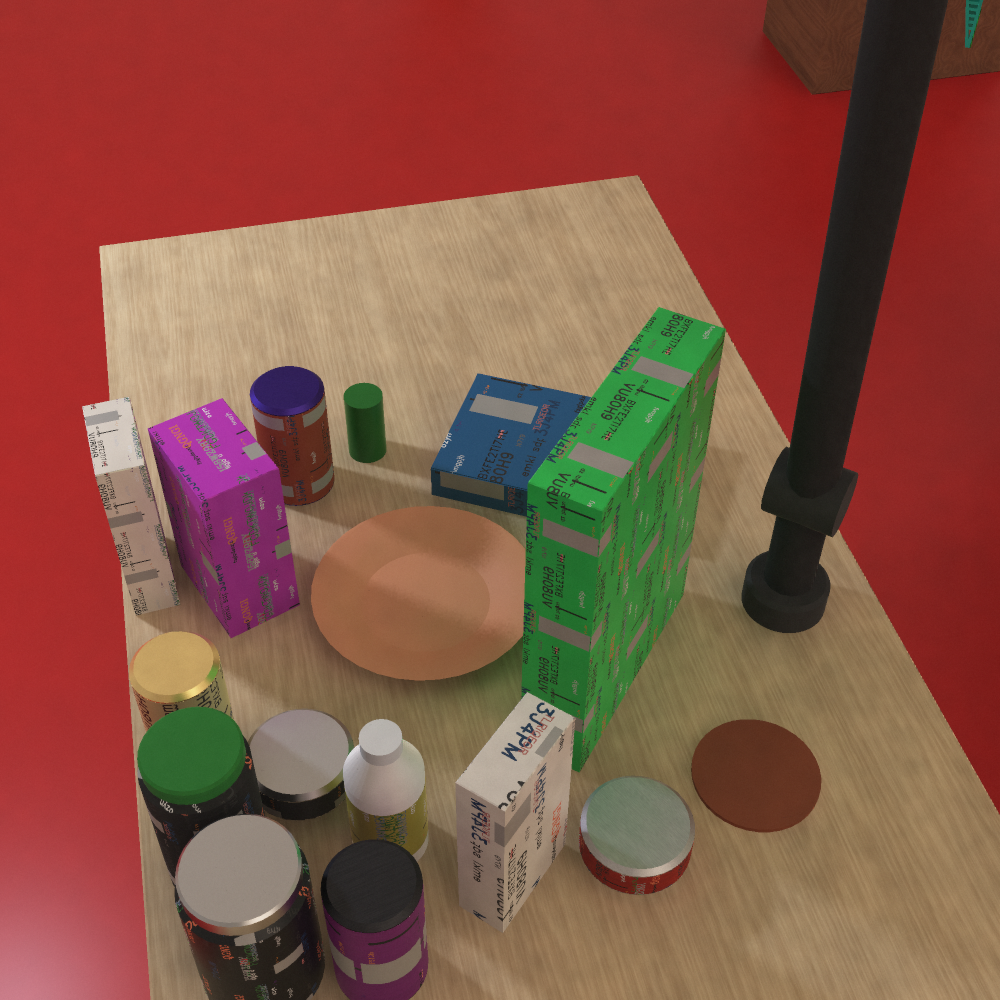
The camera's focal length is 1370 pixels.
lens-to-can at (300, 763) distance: 1044 mm
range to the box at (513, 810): 882 mm
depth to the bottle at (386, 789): 949 mm
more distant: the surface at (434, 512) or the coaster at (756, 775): The surface at (434, 512)
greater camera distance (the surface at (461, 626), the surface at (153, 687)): The surface at (461, 626)
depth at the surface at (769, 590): 1168 mm
